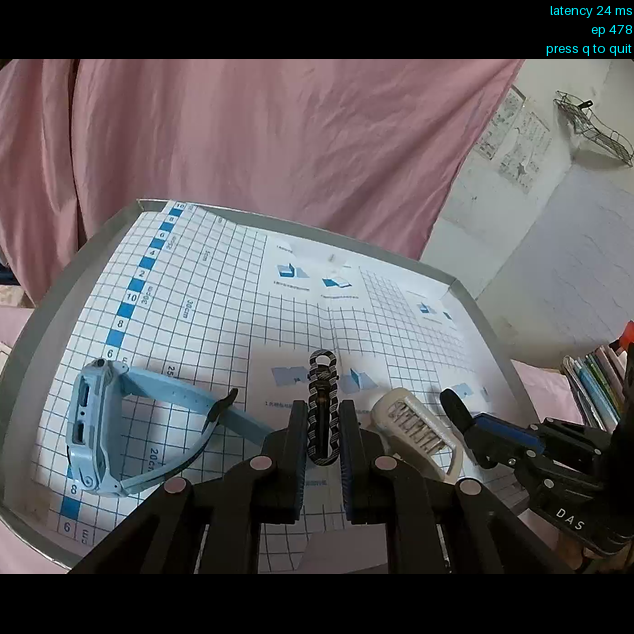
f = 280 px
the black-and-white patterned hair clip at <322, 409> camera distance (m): 0.117
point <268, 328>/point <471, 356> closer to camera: point <268, 328>
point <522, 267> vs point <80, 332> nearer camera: point <80, 332>
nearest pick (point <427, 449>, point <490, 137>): point <427, 449>
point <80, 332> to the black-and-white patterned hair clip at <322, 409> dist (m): 0.145
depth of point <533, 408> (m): 0.181
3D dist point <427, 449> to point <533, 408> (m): 0.145
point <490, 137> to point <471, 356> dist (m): 0.740
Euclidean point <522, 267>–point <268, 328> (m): 1.083
